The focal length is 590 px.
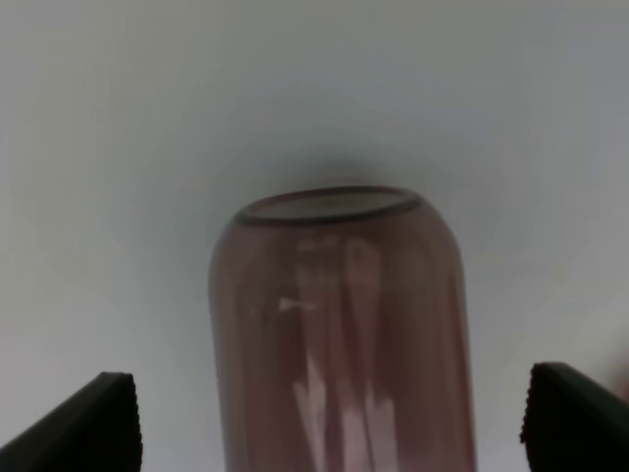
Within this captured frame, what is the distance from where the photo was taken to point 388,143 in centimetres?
13.7

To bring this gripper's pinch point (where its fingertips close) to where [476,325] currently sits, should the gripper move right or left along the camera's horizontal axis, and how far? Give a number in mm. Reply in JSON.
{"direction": "right", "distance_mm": 35}

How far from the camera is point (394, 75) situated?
0.134 meters

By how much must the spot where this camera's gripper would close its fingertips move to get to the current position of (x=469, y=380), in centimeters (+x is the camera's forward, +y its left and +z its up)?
(2.8, -3.4, -0.5)

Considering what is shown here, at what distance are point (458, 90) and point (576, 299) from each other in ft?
0.194

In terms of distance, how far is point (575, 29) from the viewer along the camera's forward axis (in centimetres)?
13.6

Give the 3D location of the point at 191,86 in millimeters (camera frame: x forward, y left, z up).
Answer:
(132, 28, 34)

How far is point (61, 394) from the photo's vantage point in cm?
14.4

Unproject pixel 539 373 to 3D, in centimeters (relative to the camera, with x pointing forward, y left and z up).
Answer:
(11.6, -4.2, -2.6)

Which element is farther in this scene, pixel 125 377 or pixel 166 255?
pixel 166 255

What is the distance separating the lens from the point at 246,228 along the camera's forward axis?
14.0 cm

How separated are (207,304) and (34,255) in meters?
0.040

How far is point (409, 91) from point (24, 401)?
0.380 ft

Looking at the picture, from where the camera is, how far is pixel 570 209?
0.471ft

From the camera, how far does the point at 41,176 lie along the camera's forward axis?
0.437 feet

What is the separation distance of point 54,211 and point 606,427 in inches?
4.62

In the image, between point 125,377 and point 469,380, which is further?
point 469,380

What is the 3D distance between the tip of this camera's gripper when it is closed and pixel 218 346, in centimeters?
3.7

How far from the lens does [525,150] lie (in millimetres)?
140

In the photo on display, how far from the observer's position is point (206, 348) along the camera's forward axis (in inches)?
5.68

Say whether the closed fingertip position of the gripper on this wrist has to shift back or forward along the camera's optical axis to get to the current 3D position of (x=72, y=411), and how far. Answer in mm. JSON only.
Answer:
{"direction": "back", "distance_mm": 25}

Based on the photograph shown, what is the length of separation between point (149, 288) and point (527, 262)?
9.0cm

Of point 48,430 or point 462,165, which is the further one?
point 462,165

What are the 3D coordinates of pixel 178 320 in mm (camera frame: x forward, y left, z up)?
(142, 34, -19)

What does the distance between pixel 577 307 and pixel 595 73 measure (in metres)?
0.056
